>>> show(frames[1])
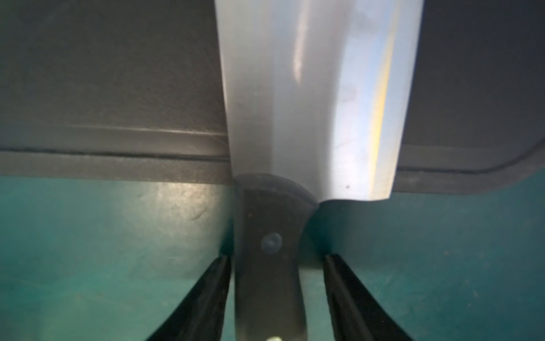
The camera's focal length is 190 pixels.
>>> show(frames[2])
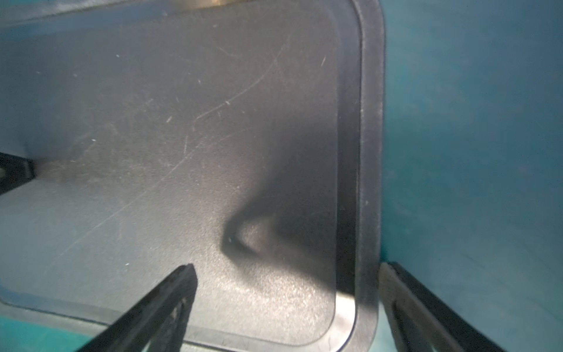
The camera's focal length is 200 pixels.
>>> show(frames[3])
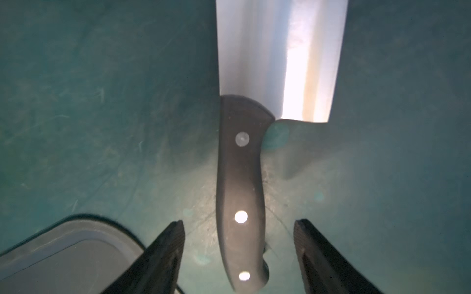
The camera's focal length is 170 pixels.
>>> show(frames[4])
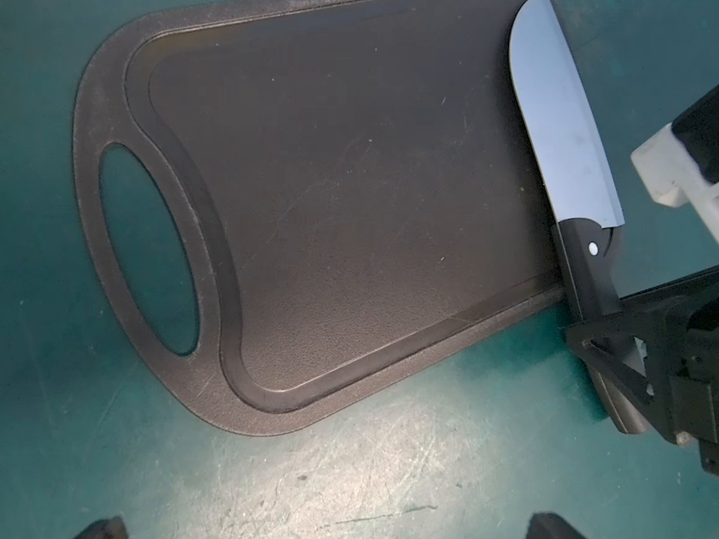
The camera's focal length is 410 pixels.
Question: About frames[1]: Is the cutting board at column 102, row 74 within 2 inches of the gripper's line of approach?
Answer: no

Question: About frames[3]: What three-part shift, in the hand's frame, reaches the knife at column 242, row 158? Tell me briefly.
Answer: It needs 0.0 inches to the left, 1.7 inches up and 0.5 inches forward.

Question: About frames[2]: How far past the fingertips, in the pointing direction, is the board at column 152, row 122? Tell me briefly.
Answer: It's 2.0 inches.

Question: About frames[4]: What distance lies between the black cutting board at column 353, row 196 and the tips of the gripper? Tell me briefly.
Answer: About 6.2 inches.

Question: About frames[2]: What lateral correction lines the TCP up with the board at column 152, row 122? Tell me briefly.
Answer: About 3.1 inches to the left, I think.

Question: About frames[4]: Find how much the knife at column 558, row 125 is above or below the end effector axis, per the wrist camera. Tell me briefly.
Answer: Around 2.0 inches up, I think.

